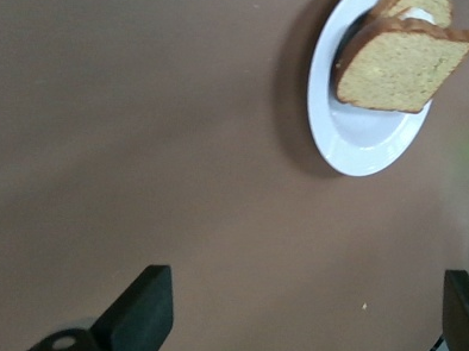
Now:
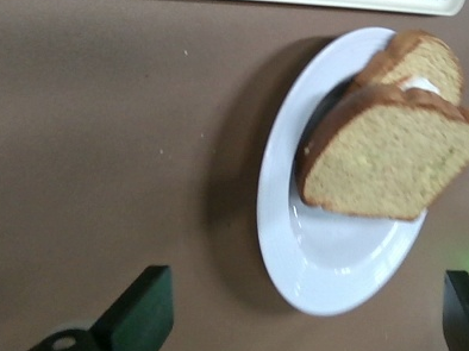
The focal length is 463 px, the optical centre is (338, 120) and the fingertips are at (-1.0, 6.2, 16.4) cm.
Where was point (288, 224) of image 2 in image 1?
[329, 116]
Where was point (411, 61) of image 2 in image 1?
out of view
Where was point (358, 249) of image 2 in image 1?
[379, 133]
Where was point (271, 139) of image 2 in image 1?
[315, 58]
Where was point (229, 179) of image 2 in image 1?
[288, 86]
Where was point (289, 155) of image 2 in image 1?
[327, 68]
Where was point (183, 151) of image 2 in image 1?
[259, 70]
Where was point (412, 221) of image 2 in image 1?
[417, 113]
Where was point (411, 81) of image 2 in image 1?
[410, 12]
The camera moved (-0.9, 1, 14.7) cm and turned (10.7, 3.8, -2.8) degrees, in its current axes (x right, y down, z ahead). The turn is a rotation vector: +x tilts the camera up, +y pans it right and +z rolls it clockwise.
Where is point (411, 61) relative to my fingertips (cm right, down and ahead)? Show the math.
Match in image 1: out of view, so can't triangulate
Depth by eye ≈ 34.2 cm
Right of the camera = (x - centre x) · depth / focal length = (411 - 338) · 34.2 / 463 = 5.4 cm
Down from the camera = (y - centre y) · depth / focal length = (61 - 120) · 34.2 / 463 = -4.4 cm
From the fingertips = (right, down, depth) - fingertips = (5.4, -4.4, 34.2) - (-1.0, 6.2, 16.4) = (6.4, -10.6, 17.8) cm
Would closing now pinch that exact spot? no
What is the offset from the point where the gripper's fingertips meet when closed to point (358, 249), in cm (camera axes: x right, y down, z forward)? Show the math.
Match in image 1: (379, 133)
Lens distortion: small
Corrected for the turn = (379, 133) rotated by (-10.7, -3.8, 2.8) degrees = (346, 222)
Disparity in y = 222 - 249 = -27 px
Pixels from centre = 222 - 120 = 102 px
Depth = (focal length · move down - pixels from centre · move ahead) / disparity = (463 · 1 - 102 · 14.7) / (-27) = (463 - 1499.4) / (-27) = -1036.4 / (-27) = 38.4 cm
Right of the camera = (x - centre x) · depth / focal length = (358 - 338) · 38.4 / 463 = 1.7 cm
Down from the camera = (y - centre y) · depth / focal length = (249 - 120) · 38.4 / 463 = 10.7 cm
From the fingertips = (right, down, depth) - fingertips = (1.7, 10.7, 38.4) - (-1.0, 6.2, 16.4) = (2.7, 4.5, 22.0) cm
Would closing now pinch that exact spot? no
